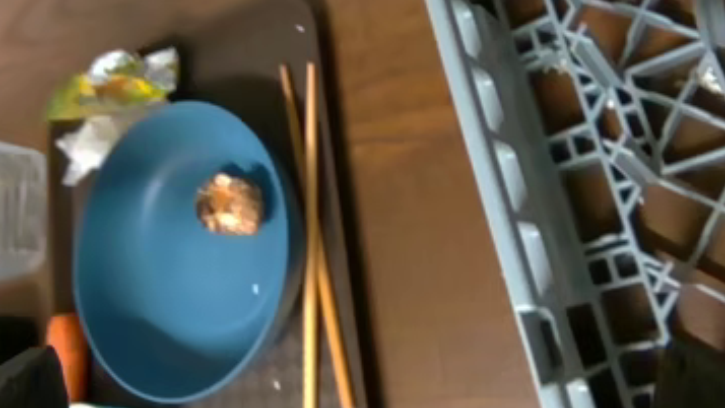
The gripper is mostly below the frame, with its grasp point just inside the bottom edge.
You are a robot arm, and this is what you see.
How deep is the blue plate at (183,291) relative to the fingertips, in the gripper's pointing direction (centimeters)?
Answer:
Around 33.6 centimeters to go.
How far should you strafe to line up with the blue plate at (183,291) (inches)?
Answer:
Estimate: 5.5 inches to the left.
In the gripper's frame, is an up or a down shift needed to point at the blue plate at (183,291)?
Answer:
Shift down.
